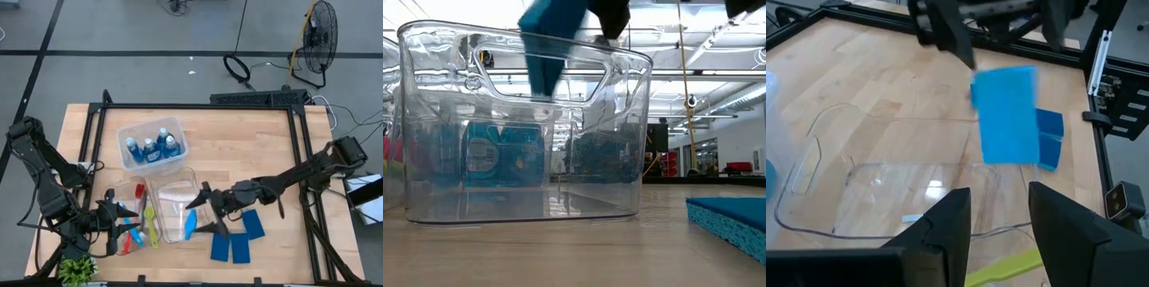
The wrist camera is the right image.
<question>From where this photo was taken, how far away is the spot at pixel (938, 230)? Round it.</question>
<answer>7 cm</answer>
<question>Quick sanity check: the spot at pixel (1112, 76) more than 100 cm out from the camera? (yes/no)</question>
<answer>no</answer>
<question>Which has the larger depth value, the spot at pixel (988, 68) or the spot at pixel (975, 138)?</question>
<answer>the spot at pixel (988, 68)</answer>
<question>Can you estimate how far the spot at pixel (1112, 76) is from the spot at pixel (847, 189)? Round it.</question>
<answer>66 cm</answer>
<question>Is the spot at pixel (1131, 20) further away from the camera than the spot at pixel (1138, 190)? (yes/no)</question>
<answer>yes</answer>
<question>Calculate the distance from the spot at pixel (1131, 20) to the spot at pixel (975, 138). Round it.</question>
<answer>390 cm</answer>
